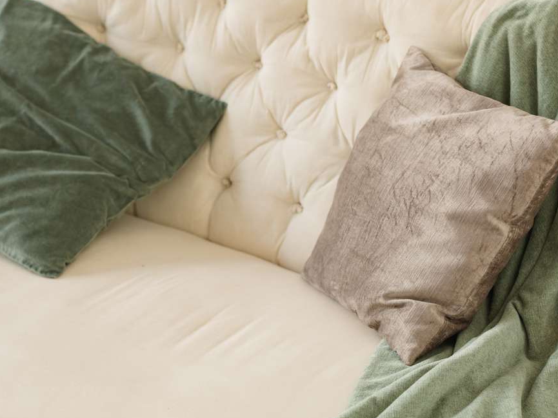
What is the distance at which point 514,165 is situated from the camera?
1272 mm

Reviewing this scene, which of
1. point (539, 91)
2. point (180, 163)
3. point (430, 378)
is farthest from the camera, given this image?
point (180, 163)

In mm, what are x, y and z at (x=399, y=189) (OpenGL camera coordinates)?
(192, 32, -1378)

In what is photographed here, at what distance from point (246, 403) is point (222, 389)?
0.15 feet

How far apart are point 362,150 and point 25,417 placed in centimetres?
69

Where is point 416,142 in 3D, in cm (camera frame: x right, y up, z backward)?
(22, 11, -139)

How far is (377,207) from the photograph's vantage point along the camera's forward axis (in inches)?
55.0

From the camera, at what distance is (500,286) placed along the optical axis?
1.40m

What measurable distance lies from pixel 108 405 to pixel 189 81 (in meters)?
0.80

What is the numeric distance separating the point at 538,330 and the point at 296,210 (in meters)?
0.53

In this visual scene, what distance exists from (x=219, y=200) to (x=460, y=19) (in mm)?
588

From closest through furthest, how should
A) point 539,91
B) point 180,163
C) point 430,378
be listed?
1. point 430,378
2. point 539,91
3. point 180,163

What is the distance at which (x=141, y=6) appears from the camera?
70.9 inches

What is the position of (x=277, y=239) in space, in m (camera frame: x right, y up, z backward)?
(0.00, -0.06, -1.68)

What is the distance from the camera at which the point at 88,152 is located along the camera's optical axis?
165 centimetres

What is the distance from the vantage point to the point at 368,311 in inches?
54.4

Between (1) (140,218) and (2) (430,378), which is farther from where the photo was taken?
(1) (140,218)

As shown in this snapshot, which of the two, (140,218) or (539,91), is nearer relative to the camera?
(539,91)

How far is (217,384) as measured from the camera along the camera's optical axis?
1.23 meters

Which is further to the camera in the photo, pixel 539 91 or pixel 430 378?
pixel 539 91

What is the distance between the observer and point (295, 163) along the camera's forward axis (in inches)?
64.8

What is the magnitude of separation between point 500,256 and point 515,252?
10 centimetres

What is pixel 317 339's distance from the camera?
1.36 m
